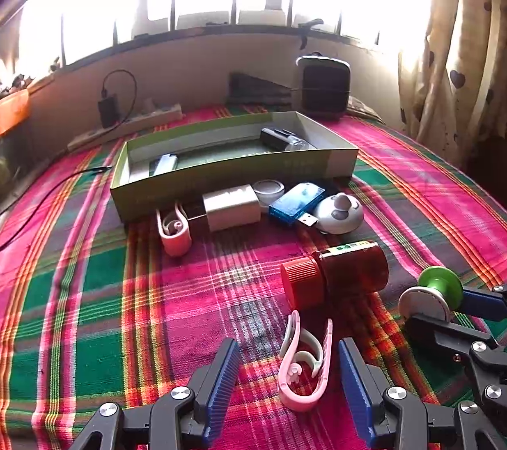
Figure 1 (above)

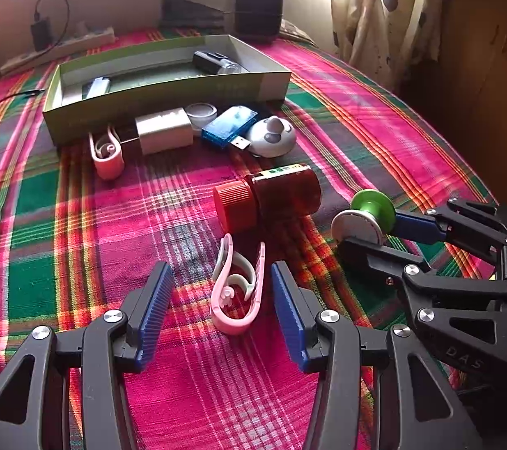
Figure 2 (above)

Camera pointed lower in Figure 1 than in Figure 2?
no
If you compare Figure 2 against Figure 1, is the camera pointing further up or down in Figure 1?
up
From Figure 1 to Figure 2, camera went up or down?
down
